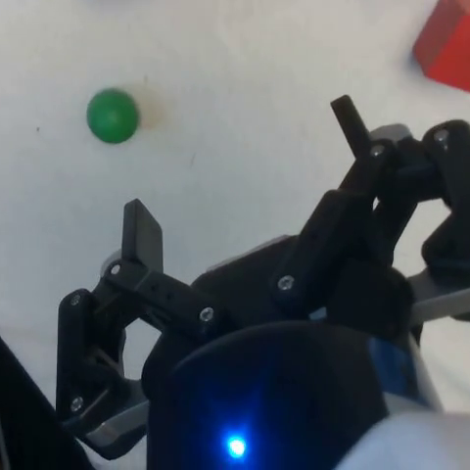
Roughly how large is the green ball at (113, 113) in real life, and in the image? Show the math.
True span ≈ 4.3 cm
Endpoints: (113, 88), (113, 143)
Span in pixels = 143 − 88 = 55 px
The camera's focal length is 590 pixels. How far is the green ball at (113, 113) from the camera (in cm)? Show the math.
Depth = focal length × true span ÷ span in pixels = 590 × 4.3 ÷ 55 = 46.1 cm
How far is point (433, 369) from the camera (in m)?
0.670
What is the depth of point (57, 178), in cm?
56.6
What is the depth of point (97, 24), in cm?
46.4
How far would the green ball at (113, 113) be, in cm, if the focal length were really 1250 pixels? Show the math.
Depth = focal length × true span ÷ span in pixels = 1250 × 4.3 ÷ 55 = 97.7 cm
